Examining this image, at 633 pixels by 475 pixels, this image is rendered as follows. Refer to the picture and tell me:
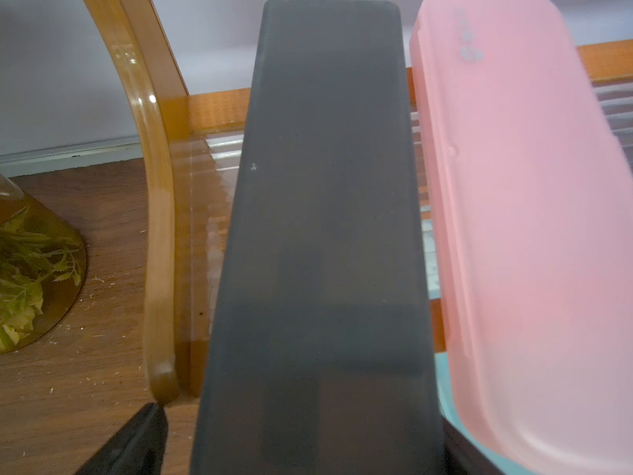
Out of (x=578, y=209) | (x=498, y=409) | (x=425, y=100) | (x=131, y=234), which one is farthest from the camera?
(x=131, y=234)

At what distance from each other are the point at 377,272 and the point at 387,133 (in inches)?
2.21

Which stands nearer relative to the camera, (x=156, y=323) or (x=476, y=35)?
(x=156, y=323)

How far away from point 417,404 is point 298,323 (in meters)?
0.040

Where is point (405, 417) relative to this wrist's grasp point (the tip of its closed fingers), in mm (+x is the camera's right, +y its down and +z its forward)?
(32, -10, -18)

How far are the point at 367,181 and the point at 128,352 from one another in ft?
0.899

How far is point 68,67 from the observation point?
10.58 inches

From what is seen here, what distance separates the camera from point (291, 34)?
13.1 centimetres

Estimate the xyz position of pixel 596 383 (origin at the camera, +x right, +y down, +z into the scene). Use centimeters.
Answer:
(8.5, 4.2, 8.6)

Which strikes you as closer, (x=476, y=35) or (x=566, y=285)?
(x=566, y=285)

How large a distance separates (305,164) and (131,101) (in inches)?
2.81

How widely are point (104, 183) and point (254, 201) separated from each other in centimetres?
32.8

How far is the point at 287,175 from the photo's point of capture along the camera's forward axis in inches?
4.11

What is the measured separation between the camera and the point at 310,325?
8.2cm

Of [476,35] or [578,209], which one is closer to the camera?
[578,209]

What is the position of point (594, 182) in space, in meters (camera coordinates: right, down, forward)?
(0.108, -0.020, 0.115)

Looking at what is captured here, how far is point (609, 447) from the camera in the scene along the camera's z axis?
0.080 metres

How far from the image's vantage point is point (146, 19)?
109 mm

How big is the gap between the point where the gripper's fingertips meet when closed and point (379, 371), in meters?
0.035

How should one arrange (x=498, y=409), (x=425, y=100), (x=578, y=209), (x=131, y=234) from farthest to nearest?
(x=131, y=234) > (x=425, y=100) > (x=578, y=209) > (x=498, y=409)

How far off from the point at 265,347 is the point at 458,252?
0.079m

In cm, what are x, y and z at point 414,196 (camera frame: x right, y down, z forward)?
(3.6, -1.4, 10.3)

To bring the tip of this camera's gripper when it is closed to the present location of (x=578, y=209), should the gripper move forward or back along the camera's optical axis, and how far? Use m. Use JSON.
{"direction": "forward", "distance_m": 0.018}

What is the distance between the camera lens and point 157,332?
8.7 centimetres

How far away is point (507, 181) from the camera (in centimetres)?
11.5

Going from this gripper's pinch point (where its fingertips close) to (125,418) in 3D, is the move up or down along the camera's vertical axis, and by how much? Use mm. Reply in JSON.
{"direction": "down", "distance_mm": 97}

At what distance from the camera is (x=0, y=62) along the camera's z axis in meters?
0.253
